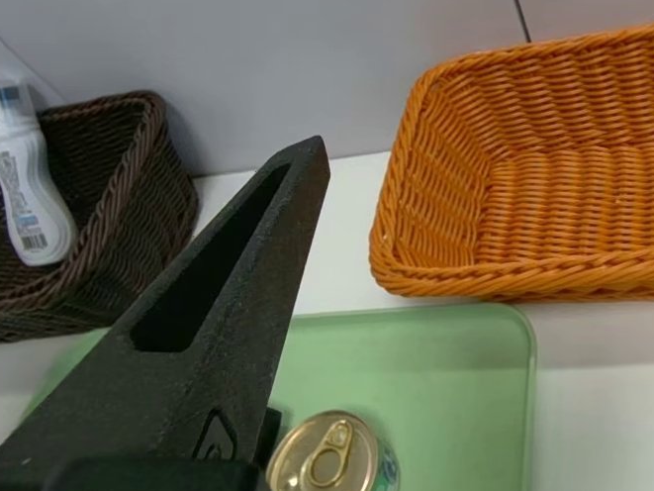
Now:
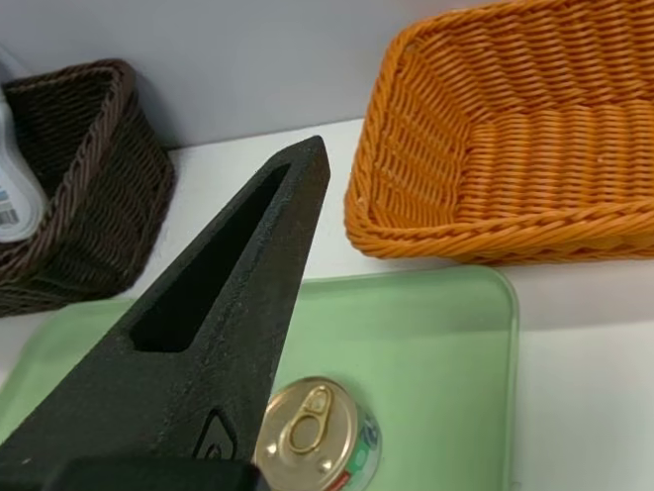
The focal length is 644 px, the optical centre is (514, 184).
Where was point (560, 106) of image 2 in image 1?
[579, 146]
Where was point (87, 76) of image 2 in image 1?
[119, 107]
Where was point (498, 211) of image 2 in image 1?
[517, 249]
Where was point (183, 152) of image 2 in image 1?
[207, 181]
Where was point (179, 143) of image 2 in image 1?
[204, 171]
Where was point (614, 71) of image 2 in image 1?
[633, 114]
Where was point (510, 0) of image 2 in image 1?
[532, 44]
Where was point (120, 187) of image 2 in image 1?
[147, 216]
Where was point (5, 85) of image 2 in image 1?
[40, 113]
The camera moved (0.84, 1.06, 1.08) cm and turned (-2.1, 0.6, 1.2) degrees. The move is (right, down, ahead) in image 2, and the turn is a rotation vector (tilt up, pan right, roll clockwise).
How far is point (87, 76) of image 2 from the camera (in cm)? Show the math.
In image 1: (119, 107)
Lens distortion: small
With the camera's turn undone = (119, 107) rotated by (2.1, -0.6, -1.2) degrees = (106, 91)
Parallax in x = 106 - 87 = 19 px
Pixels from centre = 106 - 514 = -408 px
Depth = (focal length * move right - pixels from centre * move ahead) / parallax = (644 * 0.84 - (-408) * 1.08) / 19 = (540.96 - (-440.64)) / 19 = 981.6 / 19 = 51.7 cm
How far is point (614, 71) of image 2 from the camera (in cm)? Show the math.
In image 1: (633, 114)
Lens distortion: small
With the camera's turn undone = (633, 114) rotated by (2.1, -0.6, -1.2) degrees = (625, 88)
Parallax in y = 88 - 71 = 17 px
Pixels from centre = 88 - 184 = -96 px
Depth = (focal length * move down - pixels from centre * move ahead) / parallax = (644 * 1.06 - (-96) * 1.08) / 17 = (682.64 - (-103.68)) / 17 = 786.32 / 17 = 46.3 cm
